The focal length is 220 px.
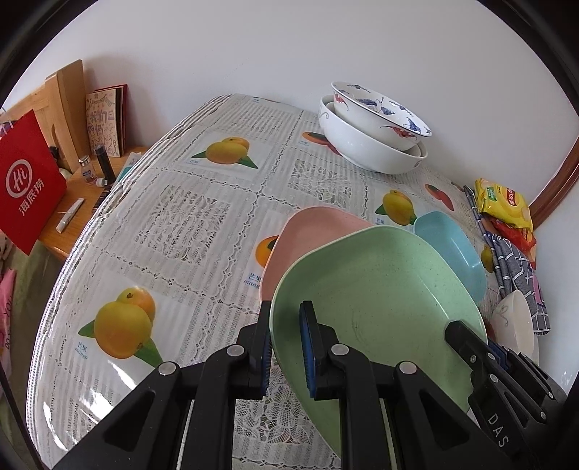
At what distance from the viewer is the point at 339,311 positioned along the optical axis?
0.134 metres

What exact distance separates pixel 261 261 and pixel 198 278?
0.057 meters

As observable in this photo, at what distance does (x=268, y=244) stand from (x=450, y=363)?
0.619 ft

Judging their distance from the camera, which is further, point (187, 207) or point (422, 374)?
point (187, 207)

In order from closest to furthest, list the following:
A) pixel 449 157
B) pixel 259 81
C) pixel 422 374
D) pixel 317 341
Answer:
pixel 422 374 < pixel 317 341 < pixel 259 81 < pixel 449 157

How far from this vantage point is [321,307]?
133 millimetres

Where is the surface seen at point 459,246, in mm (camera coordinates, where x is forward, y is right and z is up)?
(266, 267, 8)

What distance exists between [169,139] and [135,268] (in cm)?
21.0

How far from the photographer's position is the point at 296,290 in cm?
12.3

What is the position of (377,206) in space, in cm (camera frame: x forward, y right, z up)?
(27.2, 12.1, 5.9)

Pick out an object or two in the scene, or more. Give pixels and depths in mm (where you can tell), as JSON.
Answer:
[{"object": "pink plate", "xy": [308, 231], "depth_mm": 204}, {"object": "fruit-print tablecloth", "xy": [181, 224], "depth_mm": 197}, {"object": "wooden side table", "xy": [72, 203]}, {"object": "blue plate", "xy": [452, 246], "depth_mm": 270}, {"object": "green plate", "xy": [376, 289], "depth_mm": 146}, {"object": "red bag", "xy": [25, 181]}]

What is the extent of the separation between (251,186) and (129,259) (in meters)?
0.152

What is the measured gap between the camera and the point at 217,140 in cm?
27.8

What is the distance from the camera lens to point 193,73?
0.345 meters

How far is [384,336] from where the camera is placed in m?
0.129

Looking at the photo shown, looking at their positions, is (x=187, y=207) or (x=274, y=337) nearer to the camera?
(x=274, y=337)

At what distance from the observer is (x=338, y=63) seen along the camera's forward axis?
308mm

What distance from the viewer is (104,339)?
0.125 metres
